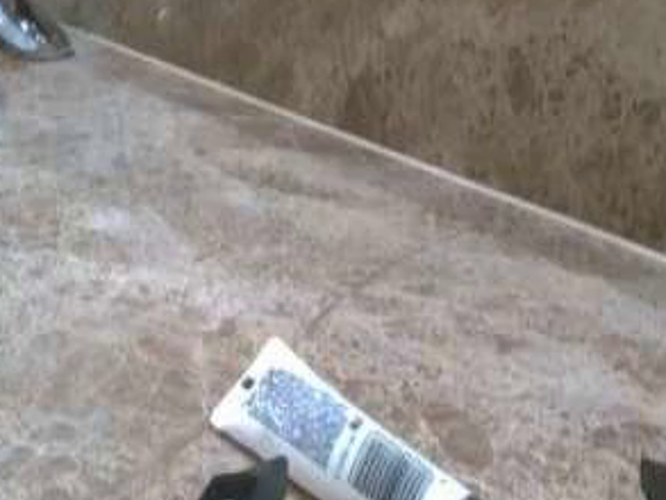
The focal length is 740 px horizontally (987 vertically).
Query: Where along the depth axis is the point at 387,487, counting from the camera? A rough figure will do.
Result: About 22 centimeters
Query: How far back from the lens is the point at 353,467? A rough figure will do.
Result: About 23 centimeters
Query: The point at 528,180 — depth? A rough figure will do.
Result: About 44 centimeters
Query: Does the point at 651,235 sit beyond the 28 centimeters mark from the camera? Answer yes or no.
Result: Yes
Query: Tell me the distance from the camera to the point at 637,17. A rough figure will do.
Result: About 38 centimeters
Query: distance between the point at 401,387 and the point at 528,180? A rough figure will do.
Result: About 19 centimeters
